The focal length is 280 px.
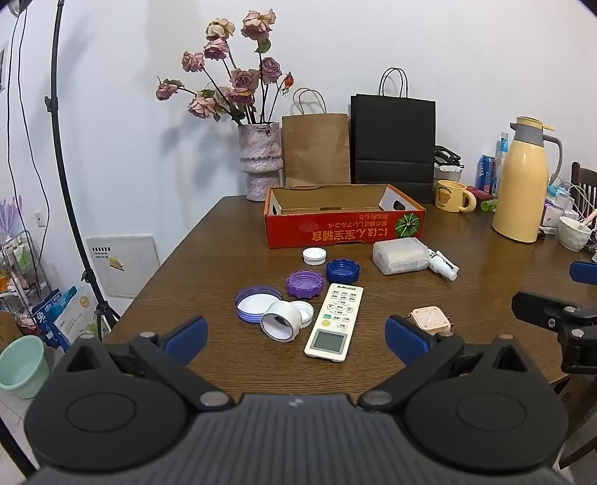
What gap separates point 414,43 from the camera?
66.8cm

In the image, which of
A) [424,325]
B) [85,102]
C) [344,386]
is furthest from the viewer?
[85,102]

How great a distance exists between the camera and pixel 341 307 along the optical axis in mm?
342

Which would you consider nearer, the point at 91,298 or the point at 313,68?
the point at 313,68

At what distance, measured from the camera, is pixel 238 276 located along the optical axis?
1.493 ft

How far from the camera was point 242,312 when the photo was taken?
1.145 feet

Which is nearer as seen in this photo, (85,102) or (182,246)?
(182,246)

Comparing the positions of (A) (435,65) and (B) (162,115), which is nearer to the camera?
(A) (435,65)

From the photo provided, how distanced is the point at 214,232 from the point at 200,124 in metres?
0.453

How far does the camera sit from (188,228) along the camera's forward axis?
1.007m

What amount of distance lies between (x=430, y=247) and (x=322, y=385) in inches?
15.34

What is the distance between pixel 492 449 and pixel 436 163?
87.0 cm

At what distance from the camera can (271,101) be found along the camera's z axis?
0.794 metres

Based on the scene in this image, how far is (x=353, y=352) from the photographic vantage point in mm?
299

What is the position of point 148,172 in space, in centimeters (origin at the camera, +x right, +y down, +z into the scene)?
(-55.7, -28.6, 91.2)

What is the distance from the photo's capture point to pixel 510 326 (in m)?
0.300

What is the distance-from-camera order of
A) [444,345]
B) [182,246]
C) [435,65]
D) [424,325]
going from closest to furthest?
[444,345]
[424,325]
[182,246]
[435,65]

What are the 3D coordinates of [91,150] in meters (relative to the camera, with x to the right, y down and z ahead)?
(-0.847, -0.406, 0.867)

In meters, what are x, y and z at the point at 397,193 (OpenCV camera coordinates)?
(0.251, -0.138, 0.656)

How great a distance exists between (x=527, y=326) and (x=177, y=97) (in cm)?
109.7

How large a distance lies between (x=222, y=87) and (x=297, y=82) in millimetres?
235

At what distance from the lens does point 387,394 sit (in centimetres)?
6.0

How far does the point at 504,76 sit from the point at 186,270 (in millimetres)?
1201
